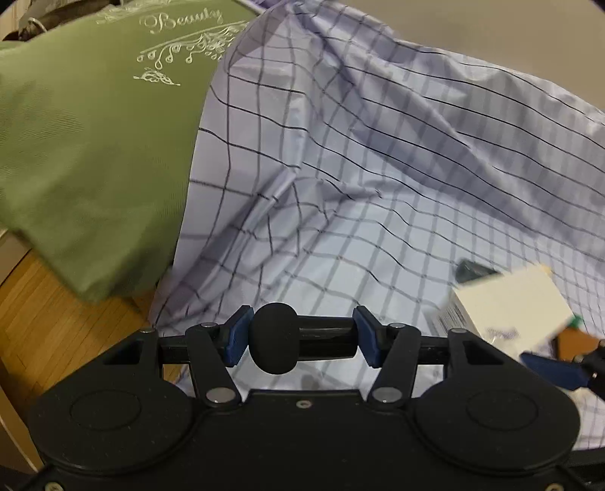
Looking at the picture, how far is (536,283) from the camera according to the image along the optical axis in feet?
0.765

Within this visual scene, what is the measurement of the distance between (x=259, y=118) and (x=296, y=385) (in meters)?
0.230

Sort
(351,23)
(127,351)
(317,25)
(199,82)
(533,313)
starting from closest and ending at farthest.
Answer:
(127,351)
(199,82)
(533,313)
(317,25)
(351,23)

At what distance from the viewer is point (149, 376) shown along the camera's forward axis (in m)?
0.061

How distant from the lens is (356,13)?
342 millimetres

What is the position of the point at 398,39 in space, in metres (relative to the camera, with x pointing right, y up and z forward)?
(0.154, 0.345, 0.356)

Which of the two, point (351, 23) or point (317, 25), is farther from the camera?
point (351, 23)

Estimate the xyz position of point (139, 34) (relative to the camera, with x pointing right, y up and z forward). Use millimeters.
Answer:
(-133, 171, 147)

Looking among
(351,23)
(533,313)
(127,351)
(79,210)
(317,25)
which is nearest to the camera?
(127,351)

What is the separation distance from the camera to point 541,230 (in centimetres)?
38.6

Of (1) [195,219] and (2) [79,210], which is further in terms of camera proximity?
(1) [195,219]

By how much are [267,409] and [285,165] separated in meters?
0.234

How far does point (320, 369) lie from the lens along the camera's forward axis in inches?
8.99

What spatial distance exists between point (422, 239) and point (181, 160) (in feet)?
0.946

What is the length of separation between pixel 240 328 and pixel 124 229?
4.39 inches

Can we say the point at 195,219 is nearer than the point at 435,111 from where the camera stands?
Yes

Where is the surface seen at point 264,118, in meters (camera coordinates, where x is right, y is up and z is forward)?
(-0.036, 0.112, 0.224)

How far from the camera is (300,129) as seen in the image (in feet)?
0.858

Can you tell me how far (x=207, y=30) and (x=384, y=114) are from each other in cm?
30.4

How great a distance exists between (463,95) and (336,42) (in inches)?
8.26

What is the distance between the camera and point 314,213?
0.308 m

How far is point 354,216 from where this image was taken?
1.108ft

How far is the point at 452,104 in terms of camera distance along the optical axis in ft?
1.144
